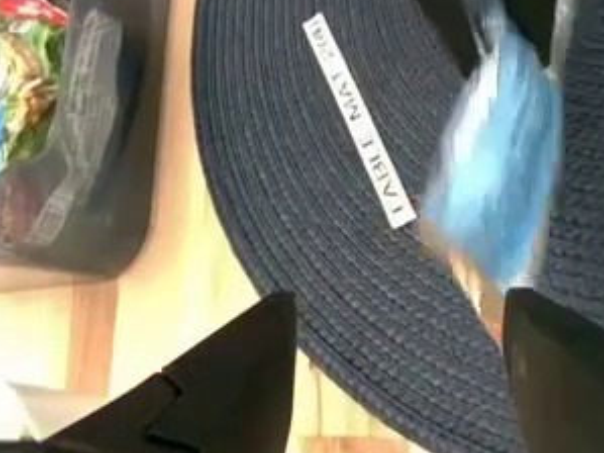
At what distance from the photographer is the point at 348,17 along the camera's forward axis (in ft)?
0.840

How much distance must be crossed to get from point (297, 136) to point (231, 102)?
1.52 inches

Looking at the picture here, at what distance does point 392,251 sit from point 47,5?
0.205 meters

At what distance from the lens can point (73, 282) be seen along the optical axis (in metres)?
0.287

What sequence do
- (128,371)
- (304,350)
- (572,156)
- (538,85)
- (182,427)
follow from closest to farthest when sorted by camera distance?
1. (182,427)
2. (538,85)
3. (572,156)
4. (304,350)
5. (128,371)

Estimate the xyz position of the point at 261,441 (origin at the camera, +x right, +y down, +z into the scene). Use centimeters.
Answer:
(-0.5, 2.7, 8.3)

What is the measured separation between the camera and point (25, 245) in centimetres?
23.7

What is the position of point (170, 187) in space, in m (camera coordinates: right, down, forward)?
(-0.055, -0.017, 0.283)

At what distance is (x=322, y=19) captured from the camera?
26.2 centimetres

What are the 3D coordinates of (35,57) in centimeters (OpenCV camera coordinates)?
(-11.7, -7.5, 29.4)

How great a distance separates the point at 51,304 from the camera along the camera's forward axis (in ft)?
0.997

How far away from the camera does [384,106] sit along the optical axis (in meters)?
0.238

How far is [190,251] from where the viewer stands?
0.270 metres

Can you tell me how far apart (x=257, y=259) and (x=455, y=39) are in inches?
4.84

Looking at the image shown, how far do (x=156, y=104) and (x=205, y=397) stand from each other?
240mm

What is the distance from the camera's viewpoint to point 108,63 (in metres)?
0.267

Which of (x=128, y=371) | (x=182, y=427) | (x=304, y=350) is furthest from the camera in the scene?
(x=128, y=371)

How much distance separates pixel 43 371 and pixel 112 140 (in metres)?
0.109

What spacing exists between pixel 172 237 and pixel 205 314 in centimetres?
3.8

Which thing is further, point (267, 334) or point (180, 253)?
point (180, 253)

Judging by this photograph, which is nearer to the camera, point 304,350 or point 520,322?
point 520,322

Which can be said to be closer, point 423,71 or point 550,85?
point 550,85

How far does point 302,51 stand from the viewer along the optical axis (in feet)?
0.865
